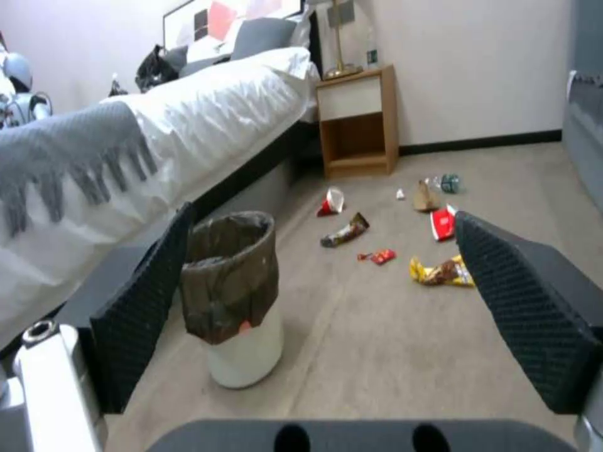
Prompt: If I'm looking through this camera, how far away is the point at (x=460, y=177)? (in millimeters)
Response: 1460 millimeters.

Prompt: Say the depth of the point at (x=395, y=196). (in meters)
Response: 1.439 meters.

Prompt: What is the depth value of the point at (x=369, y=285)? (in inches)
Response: 37.1 inches.

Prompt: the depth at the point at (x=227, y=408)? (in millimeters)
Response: 680 millimeters.

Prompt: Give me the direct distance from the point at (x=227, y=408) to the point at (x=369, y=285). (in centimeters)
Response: 48.6 centimeters.

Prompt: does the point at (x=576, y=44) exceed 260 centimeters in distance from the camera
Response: No.

